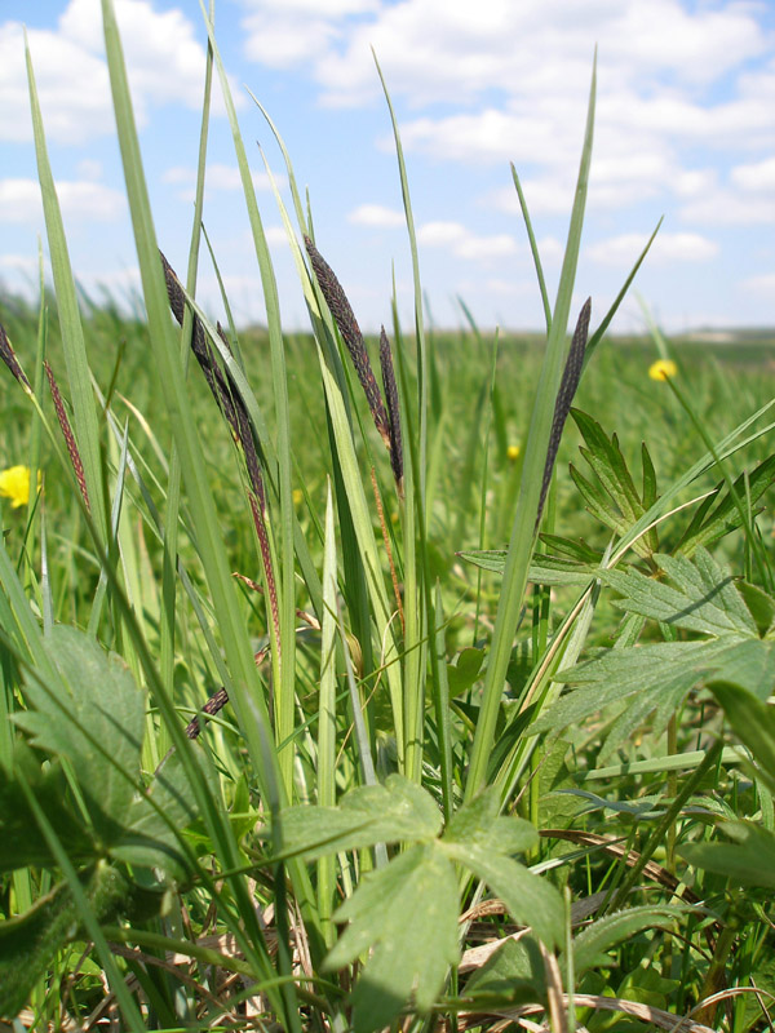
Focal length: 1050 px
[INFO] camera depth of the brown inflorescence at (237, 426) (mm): 175
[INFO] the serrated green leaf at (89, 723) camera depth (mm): 144
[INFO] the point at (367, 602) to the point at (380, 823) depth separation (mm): 51
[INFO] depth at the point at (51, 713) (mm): 141
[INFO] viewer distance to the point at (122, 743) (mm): 145
